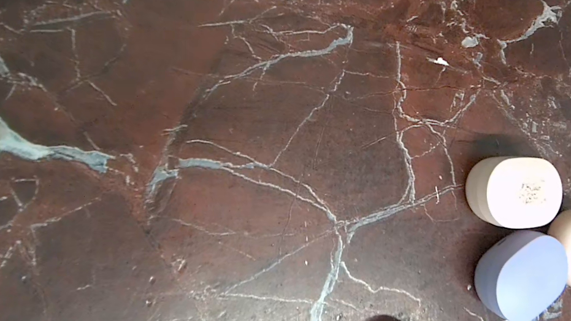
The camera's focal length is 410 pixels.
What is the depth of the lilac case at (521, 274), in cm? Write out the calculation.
Actual size ≈ 6.0 cm
Opposite edges: (487, 307), (558, 241)
Size in the image = √((558 - 487)² + (307 - 241)²) = 97 px
Depth = focal length × actual size / size in the image = 410 × 6.0 / 97 = 25.4 cm
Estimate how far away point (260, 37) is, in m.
0.230
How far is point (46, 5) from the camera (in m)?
0.198
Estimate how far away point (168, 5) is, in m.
0.215
